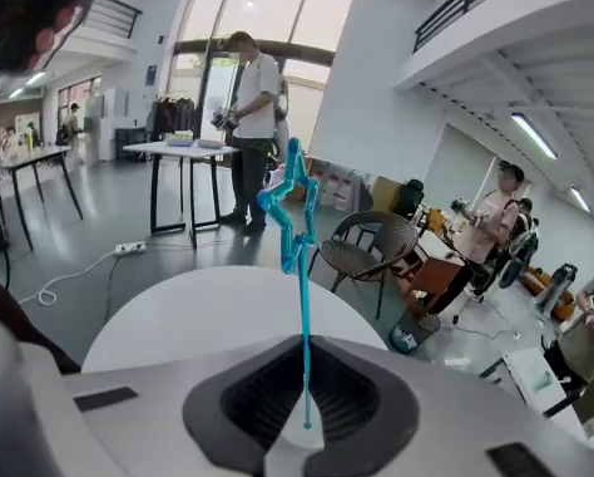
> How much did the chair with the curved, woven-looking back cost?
The price of the chair cannot be determined from the photo.
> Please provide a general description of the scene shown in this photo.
The photo shows a bright, spacious indoor room with several tables, a woven-looking chair and a few people standing and handling devices. In the foreground, a dark gripper is in front of a round white surface, and a translucent blue object with a star-shaped outline on a thin stem rises in the middle. Tall windows and a balcony railing are visible in the background.
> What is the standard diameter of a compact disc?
Approximately 12 centimetres.
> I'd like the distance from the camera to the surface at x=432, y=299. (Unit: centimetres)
About 146 cm.
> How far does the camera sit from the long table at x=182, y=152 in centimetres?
112 cm from the camera.
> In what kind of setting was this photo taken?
A large, bright indoor workspace.
